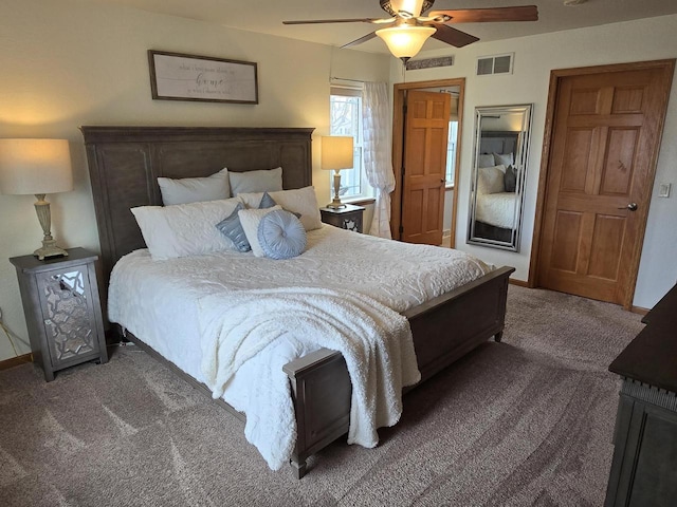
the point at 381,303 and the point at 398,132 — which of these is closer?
the point at 381,303

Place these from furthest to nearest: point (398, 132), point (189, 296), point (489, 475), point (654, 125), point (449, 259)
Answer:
point (398, 132), point (654, 125), point (449, 259), point (189, 296), point (489, 475)

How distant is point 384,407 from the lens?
2.21 metres

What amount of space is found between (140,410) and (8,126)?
1.97 metres

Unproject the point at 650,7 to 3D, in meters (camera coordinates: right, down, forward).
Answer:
(2.24, -1.77, 3.19)

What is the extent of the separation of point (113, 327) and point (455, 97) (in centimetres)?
517

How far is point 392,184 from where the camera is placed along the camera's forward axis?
532 centimetres

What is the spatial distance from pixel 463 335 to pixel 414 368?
74 cm

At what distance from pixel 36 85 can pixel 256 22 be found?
5.45 ft

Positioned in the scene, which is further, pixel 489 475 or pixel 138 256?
pixel 138 256

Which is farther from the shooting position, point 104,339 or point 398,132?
point 398,132

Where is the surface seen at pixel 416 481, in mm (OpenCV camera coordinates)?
(354, 1038, 2016)

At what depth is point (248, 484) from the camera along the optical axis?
200cm

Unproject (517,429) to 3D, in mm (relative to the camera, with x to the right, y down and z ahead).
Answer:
(962, 945, 2375)

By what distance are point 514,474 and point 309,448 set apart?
0.96 metres

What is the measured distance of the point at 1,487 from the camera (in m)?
1.99

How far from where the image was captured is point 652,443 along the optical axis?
4.31 ft

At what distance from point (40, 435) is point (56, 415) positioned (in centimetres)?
18

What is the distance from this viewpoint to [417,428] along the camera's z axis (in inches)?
93.5

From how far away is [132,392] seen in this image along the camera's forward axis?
272 cm

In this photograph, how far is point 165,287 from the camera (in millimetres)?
2596

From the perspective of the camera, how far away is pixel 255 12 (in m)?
3.25

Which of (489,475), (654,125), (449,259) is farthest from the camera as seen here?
(654,125)
